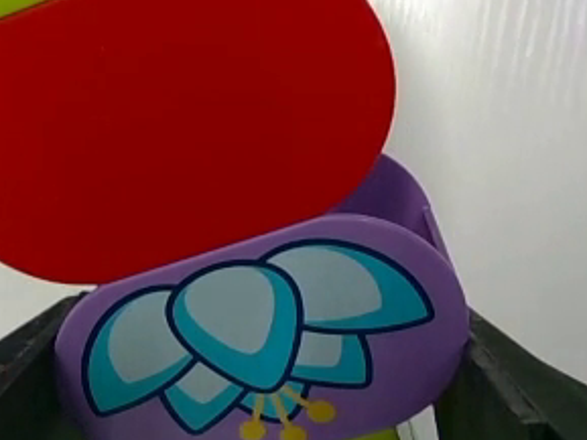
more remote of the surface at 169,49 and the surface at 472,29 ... The surface at 472,29.
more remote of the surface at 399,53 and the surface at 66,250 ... The surface at 399,53.
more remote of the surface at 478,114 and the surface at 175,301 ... The surface at 478,114.
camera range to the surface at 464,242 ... 0.268 m.
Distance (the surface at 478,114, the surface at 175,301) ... 0.174 m.
